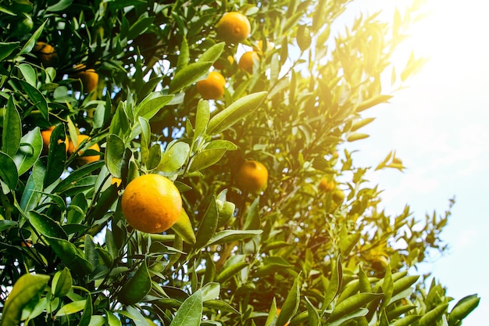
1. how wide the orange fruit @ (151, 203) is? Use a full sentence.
The orange fruit @ (151, 203) is approximately 2.7 in in width.
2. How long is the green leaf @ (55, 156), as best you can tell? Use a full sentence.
Measured along its longest side, the green leaf @ (55, 156) is about 3.0 in.
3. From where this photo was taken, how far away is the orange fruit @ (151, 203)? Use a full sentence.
The distance between the lens and the orange fruit @ (151, 203) is 23.9 in.
